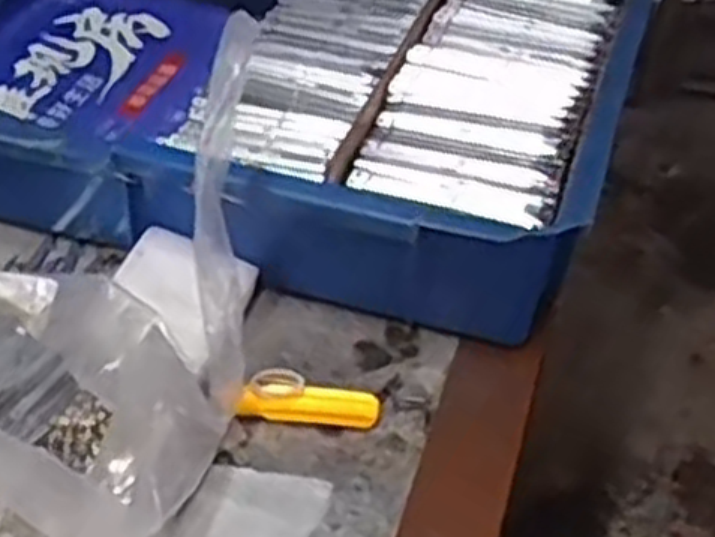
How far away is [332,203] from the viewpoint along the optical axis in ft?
1.54

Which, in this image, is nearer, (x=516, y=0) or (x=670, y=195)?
(x=516, y=0)

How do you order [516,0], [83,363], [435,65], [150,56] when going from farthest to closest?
[150,56] → [516,0] → [435,65] → [83,363]

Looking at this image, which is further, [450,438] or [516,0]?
[516,0]

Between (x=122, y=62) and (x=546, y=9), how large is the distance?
10.61 inches

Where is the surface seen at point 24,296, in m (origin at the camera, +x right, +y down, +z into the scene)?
(-0.129, 0.011, 0.402)

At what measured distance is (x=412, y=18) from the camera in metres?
0.64

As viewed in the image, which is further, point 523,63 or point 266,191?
point 523,63

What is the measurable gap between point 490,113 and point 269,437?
20.2cm

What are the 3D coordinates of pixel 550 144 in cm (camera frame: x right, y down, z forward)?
(9.5, -6.1, 53.2)

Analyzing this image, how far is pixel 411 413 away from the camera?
0.48 m

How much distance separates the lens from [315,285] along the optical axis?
51.3cm

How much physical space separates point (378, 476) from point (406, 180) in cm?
14.3

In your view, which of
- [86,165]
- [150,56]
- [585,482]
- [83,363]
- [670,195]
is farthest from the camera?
[670,195]

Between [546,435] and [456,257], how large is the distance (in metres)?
0.87

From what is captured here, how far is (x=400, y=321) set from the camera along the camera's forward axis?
51.8cm

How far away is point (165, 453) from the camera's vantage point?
0.42 m

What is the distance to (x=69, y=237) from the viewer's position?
55.3 cm

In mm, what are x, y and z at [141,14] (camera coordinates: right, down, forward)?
(-149, -176, 723)

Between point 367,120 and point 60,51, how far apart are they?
260mm

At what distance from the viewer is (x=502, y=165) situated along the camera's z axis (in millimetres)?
514

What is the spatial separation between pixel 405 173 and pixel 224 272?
130 millimetres

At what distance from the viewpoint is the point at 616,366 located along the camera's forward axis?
4.405 feet
